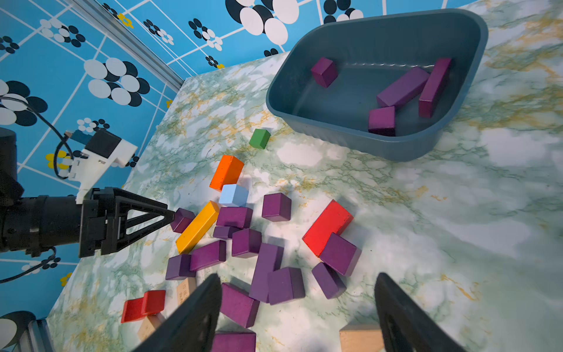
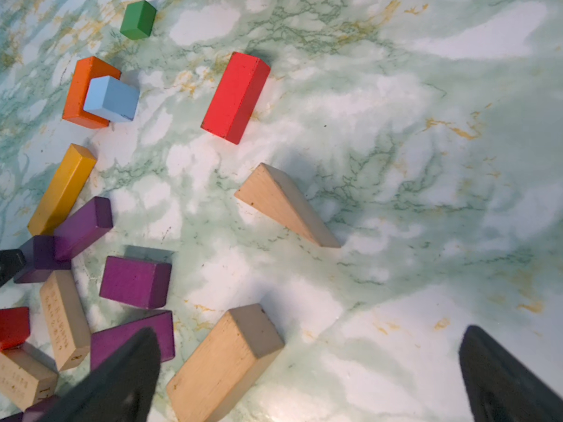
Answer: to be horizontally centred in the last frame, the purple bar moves right.
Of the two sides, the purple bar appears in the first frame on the right.
